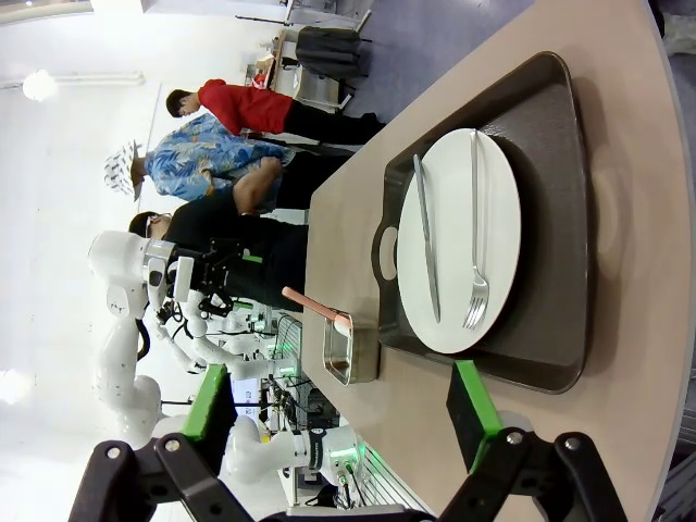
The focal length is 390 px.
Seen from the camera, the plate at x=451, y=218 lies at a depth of 0.45m.
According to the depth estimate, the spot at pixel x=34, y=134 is 3.65m from the camera.
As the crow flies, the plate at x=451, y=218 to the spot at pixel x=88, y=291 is 4.84m.
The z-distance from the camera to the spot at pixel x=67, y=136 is 3.83m.
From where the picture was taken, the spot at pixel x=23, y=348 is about 3.62m away.
